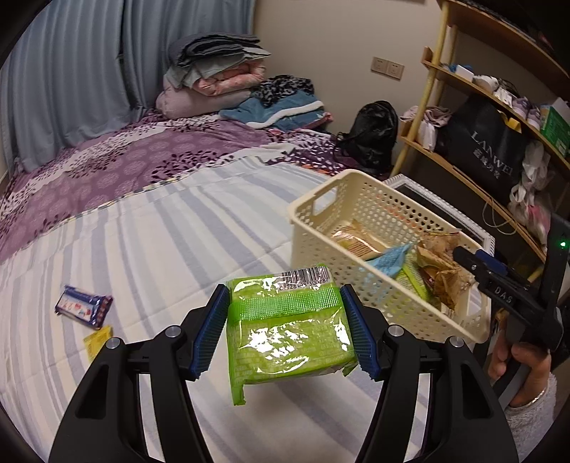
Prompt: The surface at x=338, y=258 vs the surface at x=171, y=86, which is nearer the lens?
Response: the surface at x=338, y=258

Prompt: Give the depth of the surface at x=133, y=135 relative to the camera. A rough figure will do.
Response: 87 cm

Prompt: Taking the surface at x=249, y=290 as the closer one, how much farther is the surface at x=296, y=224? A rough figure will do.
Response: 13 cm

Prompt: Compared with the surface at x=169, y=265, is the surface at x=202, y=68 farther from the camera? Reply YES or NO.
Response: YES

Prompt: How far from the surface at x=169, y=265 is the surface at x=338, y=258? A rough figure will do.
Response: 24 cm

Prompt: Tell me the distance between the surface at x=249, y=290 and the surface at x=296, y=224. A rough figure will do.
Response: 14 cm

